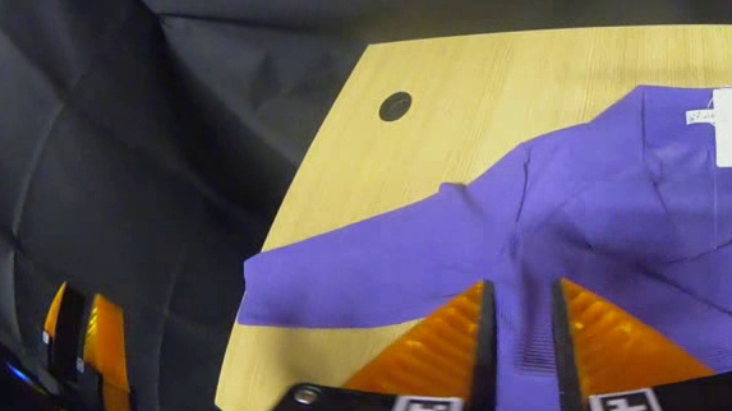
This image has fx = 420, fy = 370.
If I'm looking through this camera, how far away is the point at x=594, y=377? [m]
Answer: 0.081
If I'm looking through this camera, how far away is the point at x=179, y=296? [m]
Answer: 1.037
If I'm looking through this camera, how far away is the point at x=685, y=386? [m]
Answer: 0.061
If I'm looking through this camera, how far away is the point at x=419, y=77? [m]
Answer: 0.558
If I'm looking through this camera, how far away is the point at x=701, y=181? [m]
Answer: 0.269
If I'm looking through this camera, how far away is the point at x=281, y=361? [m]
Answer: 0.489
